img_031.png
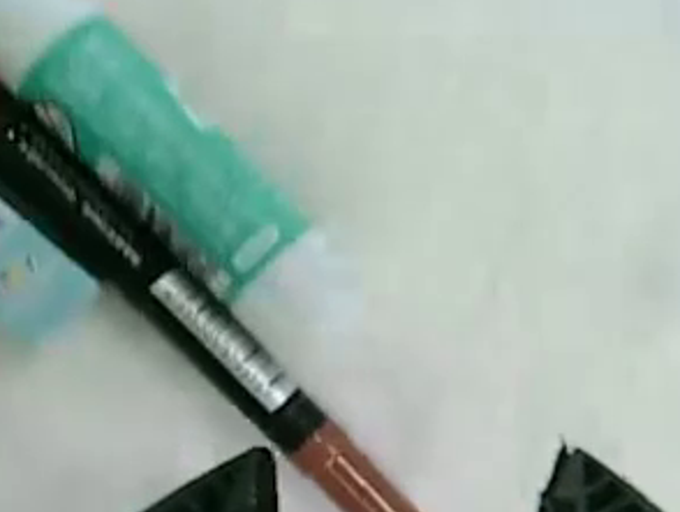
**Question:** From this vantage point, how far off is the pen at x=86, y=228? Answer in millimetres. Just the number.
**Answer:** 166

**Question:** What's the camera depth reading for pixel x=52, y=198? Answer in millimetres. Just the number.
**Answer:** 166

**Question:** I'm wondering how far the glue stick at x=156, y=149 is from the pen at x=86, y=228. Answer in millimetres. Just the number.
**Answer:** 18

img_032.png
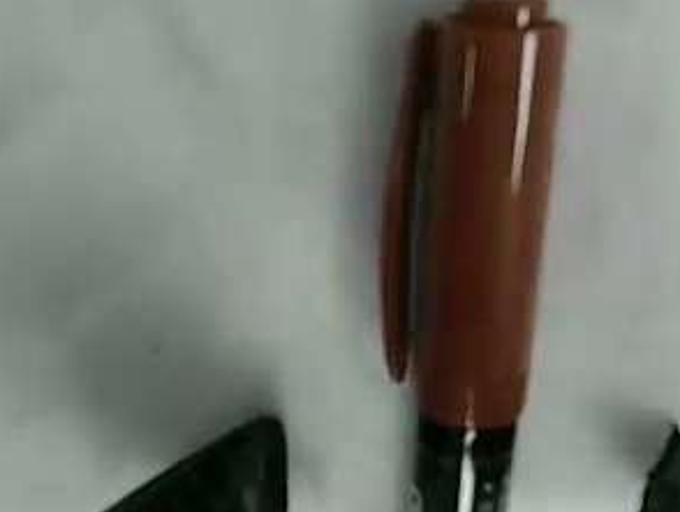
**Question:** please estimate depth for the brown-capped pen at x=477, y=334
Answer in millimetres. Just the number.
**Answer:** 124

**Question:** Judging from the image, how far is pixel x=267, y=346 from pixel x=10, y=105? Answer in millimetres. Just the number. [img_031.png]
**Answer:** 56

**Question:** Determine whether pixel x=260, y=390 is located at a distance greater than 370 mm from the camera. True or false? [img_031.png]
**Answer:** False.

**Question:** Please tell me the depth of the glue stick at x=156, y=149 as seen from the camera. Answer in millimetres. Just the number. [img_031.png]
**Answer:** 160

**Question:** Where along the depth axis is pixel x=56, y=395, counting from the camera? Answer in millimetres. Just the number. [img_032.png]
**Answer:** 134

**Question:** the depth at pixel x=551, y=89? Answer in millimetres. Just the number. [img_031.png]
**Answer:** 182

